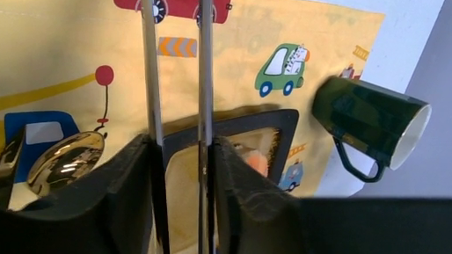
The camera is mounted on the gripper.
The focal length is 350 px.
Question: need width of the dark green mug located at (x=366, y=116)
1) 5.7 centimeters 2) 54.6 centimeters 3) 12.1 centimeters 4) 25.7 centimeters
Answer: 3

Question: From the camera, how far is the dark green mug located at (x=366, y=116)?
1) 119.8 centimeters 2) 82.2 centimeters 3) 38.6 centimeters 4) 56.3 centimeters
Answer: 3

